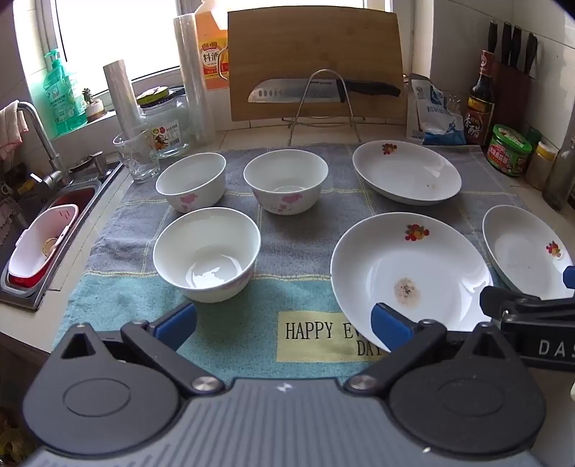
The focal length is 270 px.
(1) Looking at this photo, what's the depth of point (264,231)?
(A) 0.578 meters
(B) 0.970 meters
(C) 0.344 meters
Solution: (C) 0.344 meters
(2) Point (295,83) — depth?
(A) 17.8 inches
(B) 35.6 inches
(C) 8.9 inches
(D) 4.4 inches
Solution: (A) 17.8 inches
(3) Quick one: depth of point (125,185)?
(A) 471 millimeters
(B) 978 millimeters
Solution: (A) 471 millimeters
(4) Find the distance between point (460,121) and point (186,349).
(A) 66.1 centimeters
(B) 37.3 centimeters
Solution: (A) 66.1 centimeters
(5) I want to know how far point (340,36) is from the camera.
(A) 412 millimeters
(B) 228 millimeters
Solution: (A) 412 millimeters
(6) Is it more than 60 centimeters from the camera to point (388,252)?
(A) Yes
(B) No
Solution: (B) No
